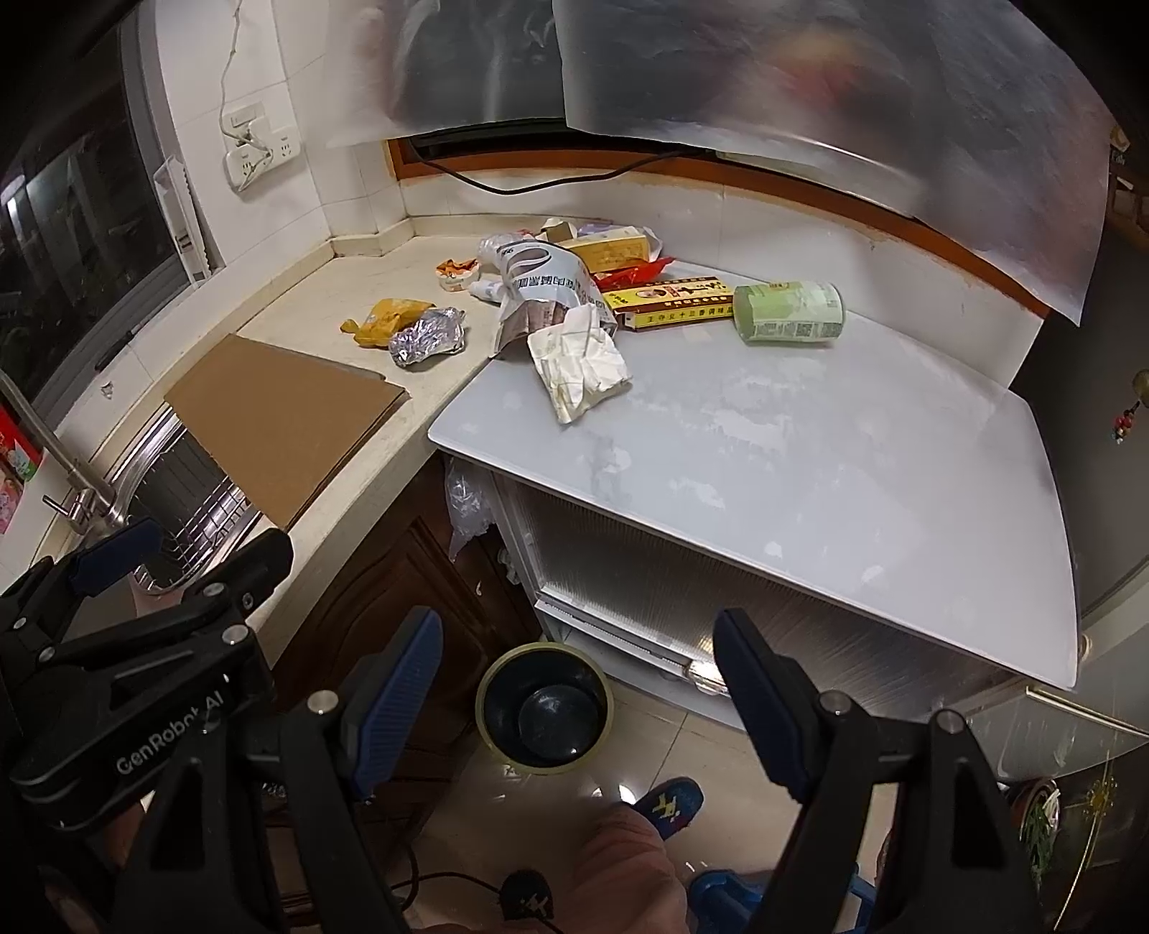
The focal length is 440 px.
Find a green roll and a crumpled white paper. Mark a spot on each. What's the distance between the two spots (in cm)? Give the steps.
Green roll: pixel (790, 312), depth ~ 34.3 cm
Crumpled white paper: pixel (577, 366), depth ~ 31.9 cm
Offset in the image plane ~ 20.5 cm
Depth offset = 34.3 - 31.9 = 2.4 cm
Distance = sqrt(offset in the image plane**2 + depth offset**2) = sqrt(20.5**2 + 2.4**2) = 20.6 cm
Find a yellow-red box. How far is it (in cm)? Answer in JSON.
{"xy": [668, 302], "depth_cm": 38.9}
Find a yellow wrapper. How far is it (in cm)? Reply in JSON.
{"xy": [387, 319], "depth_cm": 41.0}
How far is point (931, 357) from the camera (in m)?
0.369
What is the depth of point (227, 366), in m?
0.456
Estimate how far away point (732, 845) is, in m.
0.640
